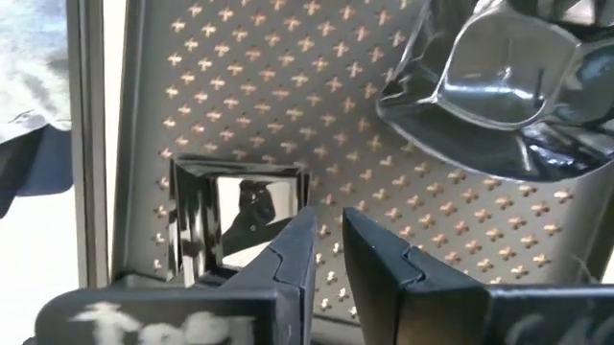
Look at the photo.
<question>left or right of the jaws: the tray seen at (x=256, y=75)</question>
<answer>Going by the photo, left.</answer>
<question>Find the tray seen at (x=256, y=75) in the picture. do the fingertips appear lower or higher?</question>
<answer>The fingertips are lower in the picture.</answer>
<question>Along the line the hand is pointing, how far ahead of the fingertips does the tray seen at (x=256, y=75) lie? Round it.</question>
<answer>Still 0.06 metres.</answer>
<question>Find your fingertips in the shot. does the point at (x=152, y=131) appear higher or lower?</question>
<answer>The point at (x=152, y=131) is higher in the shot.</answer>
